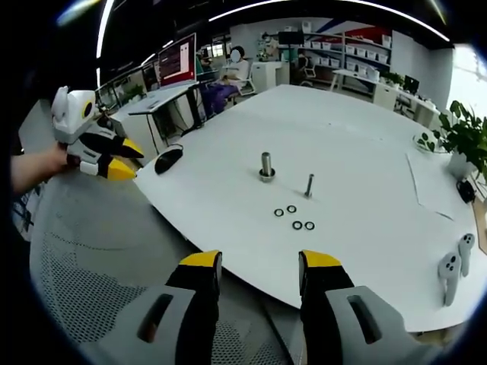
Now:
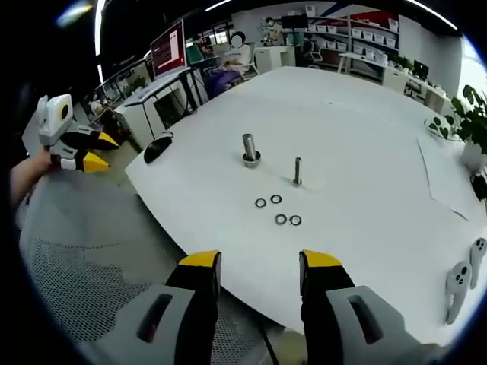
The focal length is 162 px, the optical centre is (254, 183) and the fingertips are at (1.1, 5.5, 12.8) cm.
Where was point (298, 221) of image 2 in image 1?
[311, 226]
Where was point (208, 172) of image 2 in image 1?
[226, 185]
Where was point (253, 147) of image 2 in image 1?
[270, 165]
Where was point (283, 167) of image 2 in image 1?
[295, 182]
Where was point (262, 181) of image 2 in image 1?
[276, 194]
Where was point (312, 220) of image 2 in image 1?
[322, 226]
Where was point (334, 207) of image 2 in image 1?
[339, 214]
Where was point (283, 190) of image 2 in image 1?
[296, 201]
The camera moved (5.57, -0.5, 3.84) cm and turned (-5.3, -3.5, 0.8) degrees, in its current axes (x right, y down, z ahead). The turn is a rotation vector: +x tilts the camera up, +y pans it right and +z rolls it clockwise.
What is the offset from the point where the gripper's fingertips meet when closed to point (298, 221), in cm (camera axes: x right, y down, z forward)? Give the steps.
Match in image 1: (311, 226)
Lens distortion: too large to triangulate
Estimated depth ≈ 23.6 cm
Right of the camera ≈ 6.7 cm
Down from the camera ≈ 5.9 cm
From the fingertips = (right, down, depth) − fingertips = (6.7, 5.9, 23.6) − (1.1, 5.5, 12.8) = (5.6, 0.4, 10.8) cm
Would the fingertips close on that exact spot? no
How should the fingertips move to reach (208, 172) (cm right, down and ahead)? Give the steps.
Match in image 1: (226, 185)
Lens distortion: small
Corrected for the turn = (226, 185) rotated by (5.3, 3.5, -0.8) degrees = (236, 170)
Shift in x = 236 − 208 = 28 px
Pixels from centre = 236 − 254 = -18 px
Depth = (focal length × move right − pixels from centre × move ahead) / shift = (162 × 5.57 − (-18) × 3.84) / 28 = (902.34 − (-69.12)) / 28 = 971.46 / 28 = 34.7 cm
Right of the camera ≈ -10.0 cm
Down from the camera ≈ -2.4 cm
From the fingertips = (right, down, depth) − fingertips = (-10.0, -2.4, 34.7) − (1.1, 5.5, 12.8) = (-11.1, -7.9, 21.9) cm
Would the fingertips close on that exact spot? no
